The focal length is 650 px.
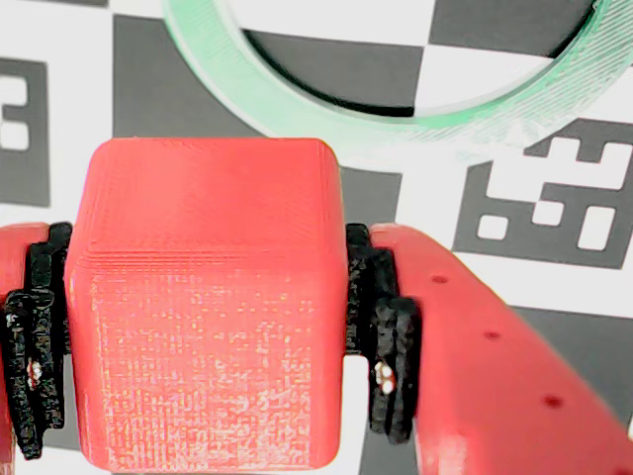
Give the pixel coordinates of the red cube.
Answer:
[208,308]

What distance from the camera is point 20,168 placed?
0.234 meters
